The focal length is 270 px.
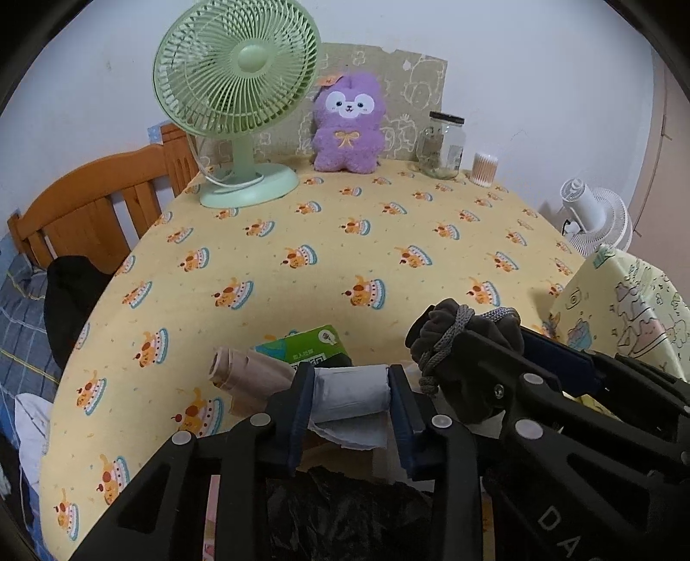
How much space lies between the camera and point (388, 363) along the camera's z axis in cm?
17.9

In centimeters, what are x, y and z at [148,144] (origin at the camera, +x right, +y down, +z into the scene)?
(-46.5, -36.8, 40.4)

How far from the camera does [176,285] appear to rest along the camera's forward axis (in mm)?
225

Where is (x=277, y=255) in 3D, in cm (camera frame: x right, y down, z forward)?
(-7.2, -4.8, 26.3)

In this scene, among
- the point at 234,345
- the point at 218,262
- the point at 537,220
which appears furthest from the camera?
the point at 537,220

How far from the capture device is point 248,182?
35.3 cm

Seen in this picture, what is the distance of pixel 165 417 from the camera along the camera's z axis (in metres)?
0.135

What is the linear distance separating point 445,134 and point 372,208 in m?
0.260

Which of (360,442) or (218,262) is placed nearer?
(360,442)

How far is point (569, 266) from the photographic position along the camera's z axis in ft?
0.956

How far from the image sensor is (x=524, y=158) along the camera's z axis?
551 millimetres

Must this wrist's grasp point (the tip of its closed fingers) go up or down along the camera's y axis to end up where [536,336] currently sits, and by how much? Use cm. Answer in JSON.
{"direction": "up", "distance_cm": 1.9}

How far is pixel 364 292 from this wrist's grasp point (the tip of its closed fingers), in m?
0.108

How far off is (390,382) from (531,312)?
0.654 ft

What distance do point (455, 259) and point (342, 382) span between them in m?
0.217

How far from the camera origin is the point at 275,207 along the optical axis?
0.345 m

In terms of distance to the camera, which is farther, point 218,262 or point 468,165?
point 468,165

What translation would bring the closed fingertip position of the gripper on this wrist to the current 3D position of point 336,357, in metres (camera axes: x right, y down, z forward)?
(-0.007, -0.003, 0.018)

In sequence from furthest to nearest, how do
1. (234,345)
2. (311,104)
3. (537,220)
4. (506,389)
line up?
1. (311,104)
2. (537,220)
3. (234,345)
4. (506,389)

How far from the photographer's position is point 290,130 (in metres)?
0.479

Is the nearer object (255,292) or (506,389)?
(506,389)

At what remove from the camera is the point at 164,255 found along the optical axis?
26.1 centimetres

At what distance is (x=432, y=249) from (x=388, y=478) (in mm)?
235

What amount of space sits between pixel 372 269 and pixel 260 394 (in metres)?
0.172

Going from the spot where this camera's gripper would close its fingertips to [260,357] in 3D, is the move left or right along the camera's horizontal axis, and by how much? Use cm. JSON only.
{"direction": "left", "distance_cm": 3.9}

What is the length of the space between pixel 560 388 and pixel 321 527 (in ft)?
0.324

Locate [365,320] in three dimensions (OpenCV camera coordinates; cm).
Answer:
(1.3, 1.5, 20.6)
